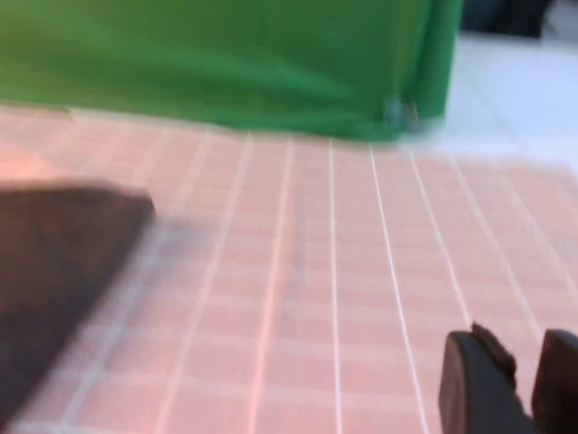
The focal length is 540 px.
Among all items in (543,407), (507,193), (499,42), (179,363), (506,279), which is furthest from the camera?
(499,42)

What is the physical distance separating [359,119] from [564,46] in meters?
0.919

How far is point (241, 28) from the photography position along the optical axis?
2.037 feet

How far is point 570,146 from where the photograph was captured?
0.729 meters

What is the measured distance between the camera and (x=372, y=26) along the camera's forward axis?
0.604 meters

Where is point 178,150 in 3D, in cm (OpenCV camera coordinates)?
(-12.3, -7.4, 61.5)

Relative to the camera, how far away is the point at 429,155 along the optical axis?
663mm

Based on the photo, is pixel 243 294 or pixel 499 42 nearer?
pixel 243 294

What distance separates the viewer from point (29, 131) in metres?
0.621

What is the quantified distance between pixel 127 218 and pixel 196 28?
11.51 inches

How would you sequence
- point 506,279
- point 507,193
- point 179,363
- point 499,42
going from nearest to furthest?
point 179,363, point 506,279, point 507,193, point 499,42

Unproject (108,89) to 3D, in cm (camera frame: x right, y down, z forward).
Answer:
(-21.7, -15.3, 67.0)

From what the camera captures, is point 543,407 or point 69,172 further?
point 69,172

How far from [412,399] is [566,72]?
1.000 meters

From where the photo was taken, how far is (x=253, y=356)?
350mm

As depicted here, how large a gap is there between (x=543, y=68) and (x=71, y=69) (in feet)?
2.953

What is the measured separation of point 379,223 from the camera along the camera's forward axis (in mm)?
512

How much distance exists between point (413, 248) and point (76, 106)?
0.453m

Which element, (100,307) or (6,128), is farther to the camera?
(6,128)

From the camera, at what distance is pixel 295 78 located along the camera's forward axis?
2.113 ft

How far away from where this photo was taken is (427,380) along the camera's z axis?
0.343 metres

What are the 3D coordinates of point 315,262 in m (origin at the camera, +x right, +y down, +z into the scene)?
(0.022, 0.037, 0.447)

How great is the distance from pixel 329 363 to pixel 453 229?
22.2 cm
